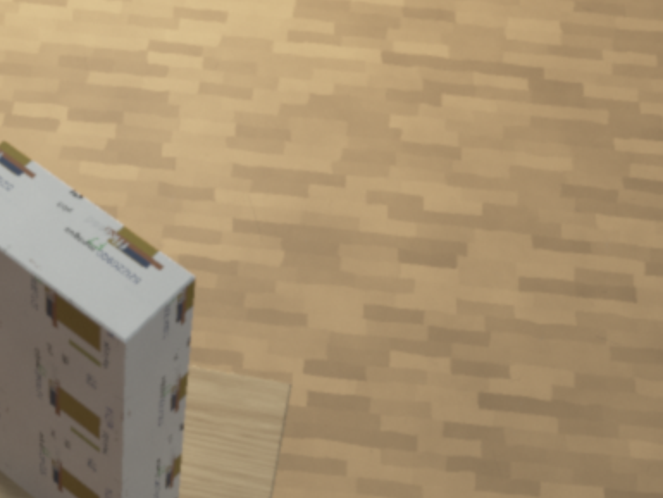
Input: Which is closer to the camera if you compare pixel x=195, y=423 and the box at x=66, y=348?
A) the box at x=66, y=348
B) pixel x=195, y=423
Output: A) the box at x=66, y=348
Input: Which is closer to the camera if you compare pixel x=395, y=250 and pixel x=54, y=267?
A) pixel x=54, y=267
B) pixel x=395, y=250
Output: A) pixel x=54, y=267
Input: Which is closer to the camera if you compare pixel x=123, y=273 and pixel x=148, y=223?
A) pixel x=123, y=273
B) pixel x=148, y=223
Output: A) pixel x=123, y=273
